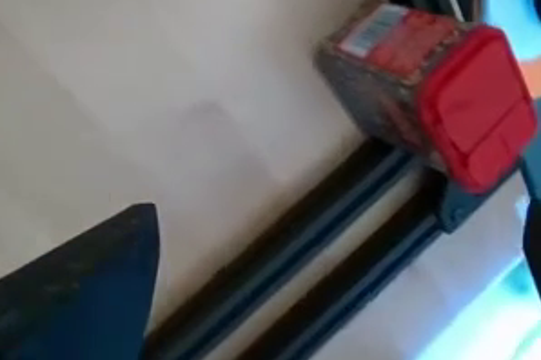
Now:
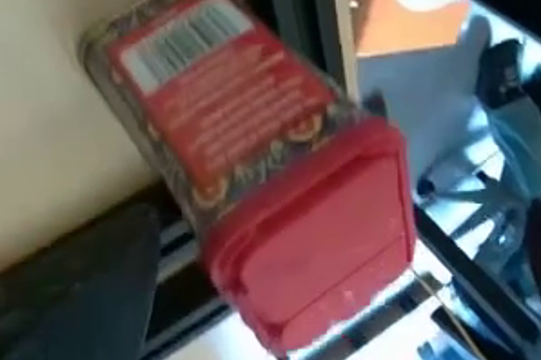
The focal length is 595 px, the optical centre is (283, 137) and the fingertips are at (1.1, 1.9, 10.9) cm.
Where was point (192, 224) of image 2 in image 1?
[406, 99]
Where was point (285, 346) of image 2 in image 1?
[476, 179]
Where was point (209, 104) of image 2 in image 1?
[397, 47]
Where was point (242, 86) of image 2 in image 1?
[411, 34]
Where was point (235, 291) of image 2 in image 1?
[434, 124]
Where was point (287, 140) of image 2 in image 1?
[443, 45]
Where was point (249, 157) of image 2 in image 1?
[426, 56]
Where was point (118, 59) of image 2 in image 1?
[340, 48]
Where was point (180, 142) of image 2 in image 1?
[388, 65]
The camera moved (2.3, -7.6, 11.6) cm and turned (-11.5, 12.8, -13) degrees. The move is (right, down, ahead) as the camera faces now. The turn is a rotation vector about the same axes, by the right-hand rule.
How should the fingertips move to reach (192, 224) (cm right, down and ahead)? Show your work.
Match in image 1: (406, 99)
Lens distortion: small
Corrected for the turn = (406, 99) rotated by (11.5, -12.8, 13) degrees = (293, -7)
Shift in y = -7 - 224 = -231 px
Pixels from centre = -7 - 137 = -144 px
Depth = (focal length × move down - pixels from centre × move ahead) / shift = (595 × (-7.6) - (-144) × 11.6) / (-231) = (-4522 - (-1670.4)) / (-231) = -2851.6 / (-231) = 12.3 cm
Right of the camera = (x - centre x) × depth / focal length = (192 - 283) × 12.3 / 595 = -1.9 cm
Down from the camera = (y - centre y) × depth / focal length = (224 - 137) × 12.3 / 595 = 1.8 cm
From the fingertips = (right, down, depth) - fingertips = (-1.9, 1.8, 12.3) - (1.1, 1.9, 10.9) = (-3.0, -0.1, 1.4) cm
Would closing now pinch that exact spot? maybe
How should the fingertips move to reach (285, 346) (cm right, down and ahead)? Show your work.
Match in image 1: (476, 179)
Lens distortion: small
Corrected for the turn = (476, 179) rotated by (11.5, -12.8, 13) degrees = (337, 86)
Shift in y = 86 - 346 = -260 px
Pixels from centre = 86 - 137 = -51 px
Depth = (focal length × move down - pixels from centre × move ahead) / shift = (595 × (-7.6) - (-51) × 11.6) / (-260) = (-4522 - (-591.6)) / (-260) = -3930.4 / (-260) = 15.1 cm
Right of the camera = (x - centre x) × depth / focal length = (285 - 283) × 15.1 / 595 = 0.1 cm
Down from the camera = (y - centre y) × depth / focal length = (346 - 137) × 15.1 / 595 = 5.3 cm
From the fingertips = (right, down, depth) - fingertips = (0.1, 5.3, 15.1) - (1.1, 1.9, 10.9) = (-1.0, 3.4, 4.2) cm
Would closing now pinch that exact spot? no
